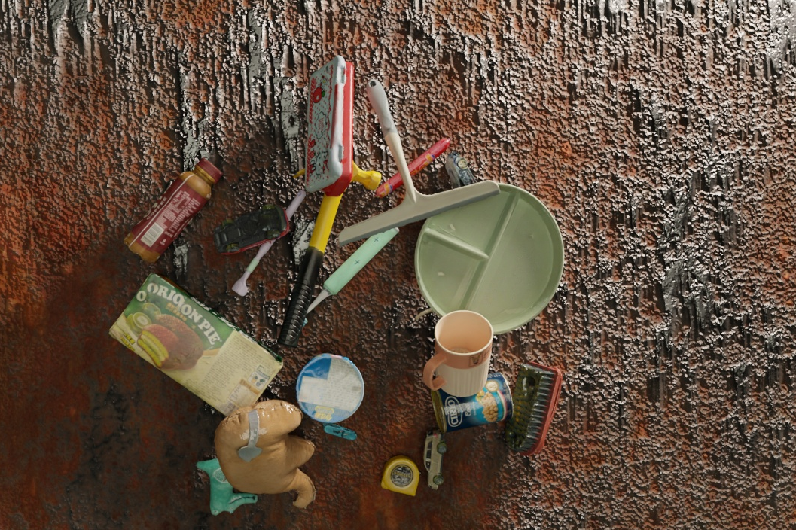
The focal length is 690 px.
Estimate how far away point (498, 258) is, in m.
1.031
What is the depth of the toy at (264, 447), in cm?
102.7
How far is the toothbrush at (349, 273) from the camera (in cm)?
107.3
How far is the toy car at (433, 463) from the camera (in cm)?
108.2
